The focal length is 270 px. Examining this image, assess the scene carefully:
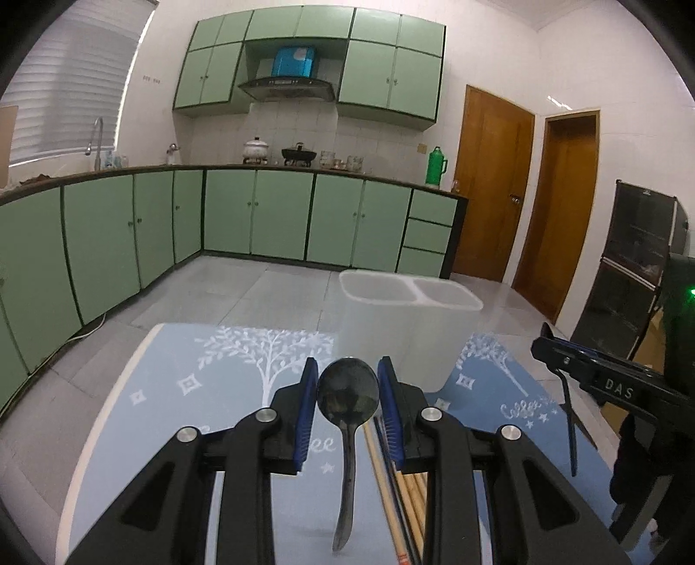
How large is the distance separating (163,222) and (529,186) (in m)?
3.347

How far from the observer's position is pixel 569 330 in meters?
1.608

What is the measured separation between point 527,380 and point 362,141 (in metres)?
2.403

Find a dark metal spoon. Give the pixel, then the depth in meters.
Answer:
(348,396), 0.104 meters

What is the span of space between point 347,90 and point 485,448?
7.319 ft

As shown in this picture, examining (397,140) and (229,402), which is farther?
(397,140)

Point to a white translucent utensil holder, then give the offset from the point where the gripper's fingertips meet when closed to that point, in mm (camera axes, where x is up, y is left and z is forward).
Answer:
[408,304], offset (27, -55, 102)

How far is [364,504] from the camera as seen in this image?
165 mm

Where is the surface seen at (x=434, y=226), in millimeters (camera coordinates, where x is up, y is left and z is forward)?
(534, -671, 1942)

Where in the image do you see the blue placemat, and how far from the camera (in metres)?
(217, 383), 0.260 metres

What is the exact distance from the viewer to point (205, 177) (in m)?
1.801

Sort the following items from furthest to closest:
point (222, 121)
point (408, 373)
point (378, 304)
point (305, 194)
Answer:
point (222, 121)
point (305, 194)
point (408, 373)
point (378, 304)

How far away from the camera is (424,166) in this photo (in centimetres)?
223.8

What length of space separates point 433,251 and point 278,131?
1806 millimetres

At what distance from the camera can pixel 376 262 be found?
208.6cm

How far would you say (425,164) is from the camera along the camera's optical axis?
223.1 cm

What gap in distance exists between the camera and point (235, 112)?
1958mm

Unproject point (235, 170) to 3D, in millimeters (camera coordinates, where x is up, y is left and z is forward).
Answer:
(981, 879, 1788)

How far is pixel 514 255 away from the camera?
2520 mm

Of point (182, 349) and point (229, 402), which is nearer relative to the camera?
point (229, 402)
